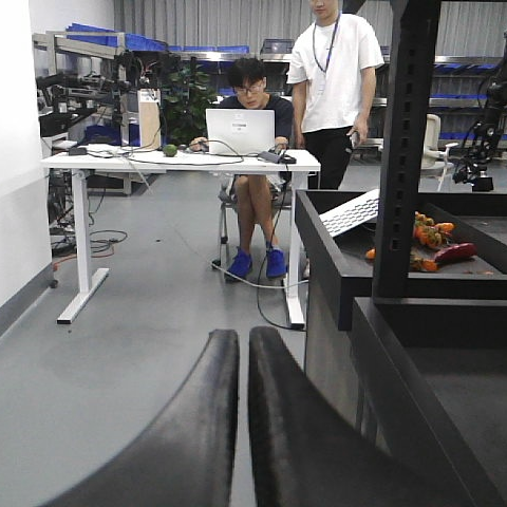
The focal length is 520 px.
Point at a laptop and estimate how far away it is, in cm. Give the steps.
Pixel: (237, 131)
Edges: (207, 132), (274, 132)
Size in pixels = 274 - 207 = 67 px
Physical size ~ 31.8 cm
Distance = focal length * physical size / size in pixels = 520 * 31.8 / 67 = 246.8 cm
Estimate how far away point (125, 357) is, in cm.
214.0
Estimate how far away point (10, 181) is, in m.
2.362
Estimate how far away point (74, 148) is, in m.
2.608
